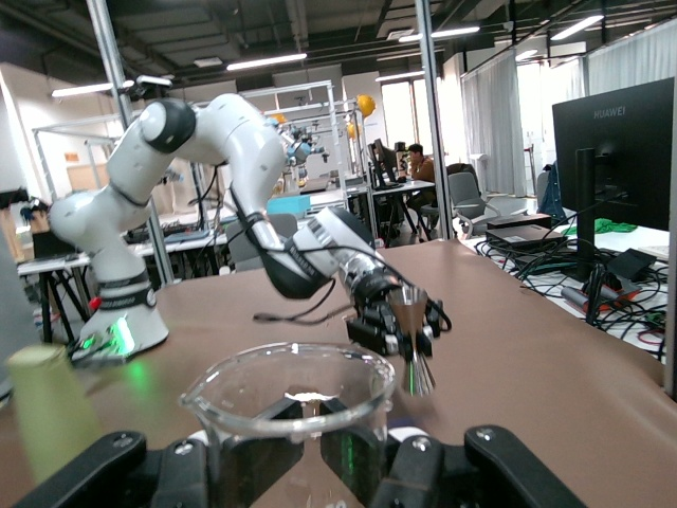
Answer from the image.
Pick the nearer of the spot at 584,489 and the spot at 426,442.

The spot at 426,442.

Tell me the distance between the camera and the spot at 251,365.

6.0 in.

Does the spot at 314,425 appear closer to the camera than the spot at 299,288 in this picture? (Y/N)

Y.

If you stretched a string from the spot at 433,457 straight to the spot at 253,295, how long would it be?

49.9 in.

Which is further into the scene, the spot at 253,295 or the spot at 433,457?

The spot at 253,295.

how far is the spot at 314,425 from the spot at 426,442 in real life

1.2 in.

